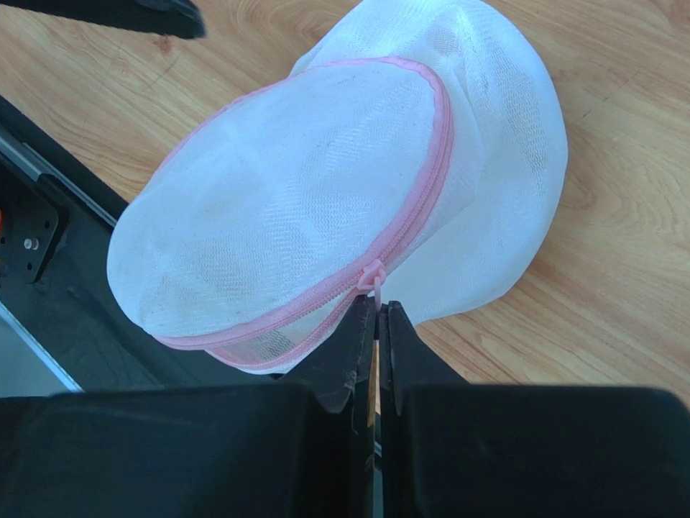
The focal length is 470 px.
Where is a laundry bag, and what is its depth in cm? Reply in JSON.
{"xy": [366, 182], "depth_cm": 15.4}
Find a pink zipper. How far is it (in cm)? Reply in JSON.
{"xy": [356, 279], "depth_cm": 14.0}
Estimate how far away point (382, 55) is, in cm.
20.3
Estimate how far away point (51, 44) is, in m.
0.38
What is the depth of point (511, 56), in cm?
18.9
